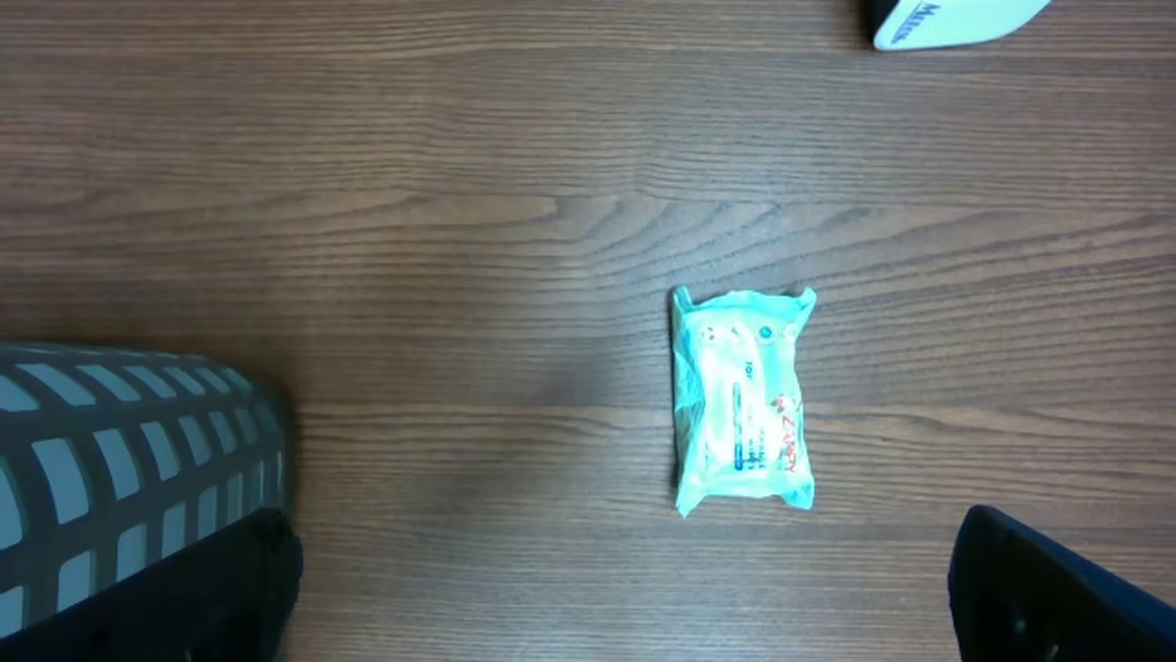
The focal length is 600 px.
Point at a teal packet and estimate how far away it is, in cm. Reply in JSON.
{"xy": [737, 387], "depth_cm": 33.2}
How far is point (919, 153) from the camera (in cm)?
35.6
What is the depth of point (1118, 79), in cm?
35.8
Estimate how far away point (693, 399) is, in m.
0.341
